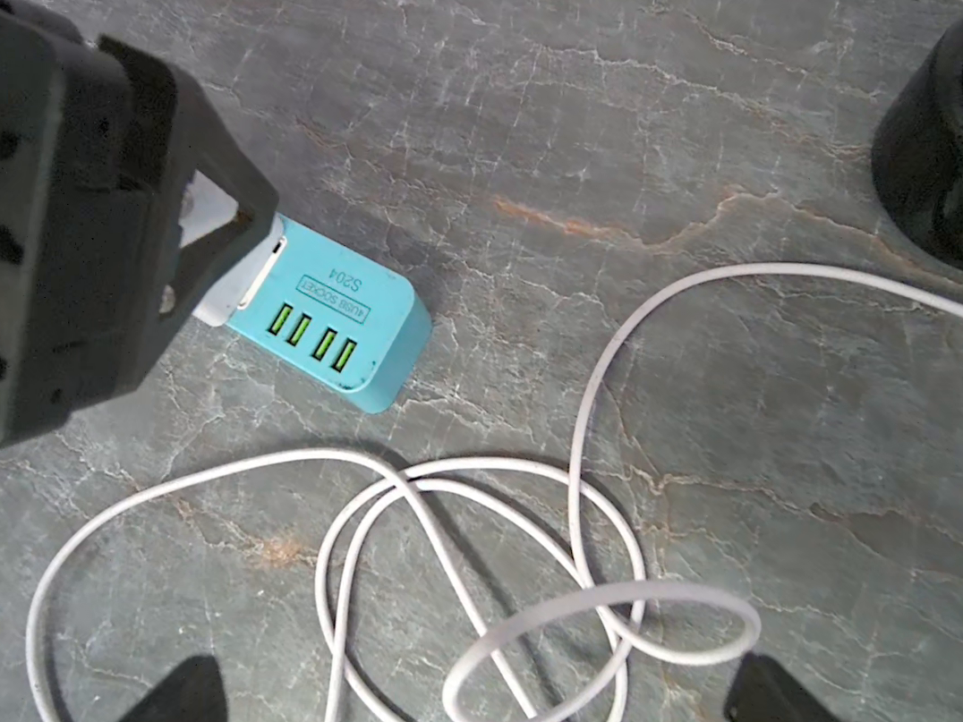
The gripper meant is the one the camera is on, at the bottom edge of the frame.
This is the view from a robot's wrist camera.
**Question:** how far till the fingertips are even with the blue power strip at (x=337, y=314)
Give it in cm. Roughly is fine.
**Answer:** 15 cm

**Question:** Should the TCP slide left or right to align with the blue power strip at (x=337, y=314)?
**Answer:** left

